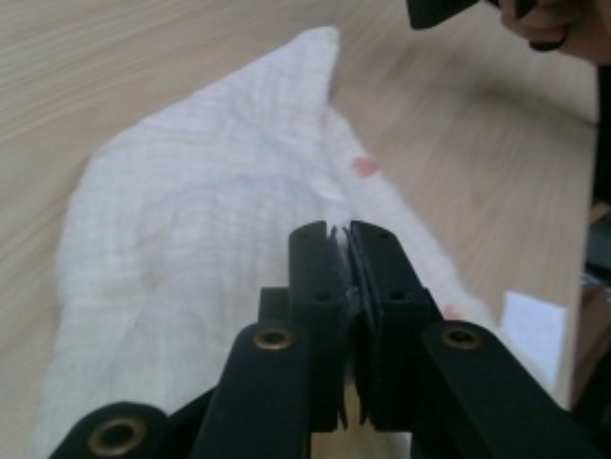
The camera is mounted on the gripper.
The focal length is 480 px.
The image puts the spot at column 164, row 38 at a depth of 11 in.
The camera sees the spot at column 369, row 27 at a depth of 15 in.
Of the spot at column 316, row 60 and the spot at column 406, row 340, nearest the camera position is the spot at column 406, row 340.
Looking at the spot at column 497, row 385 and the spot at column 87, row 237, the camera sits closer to the spot at column 497, row 385.
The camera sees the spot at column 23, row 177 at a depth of 8 in.
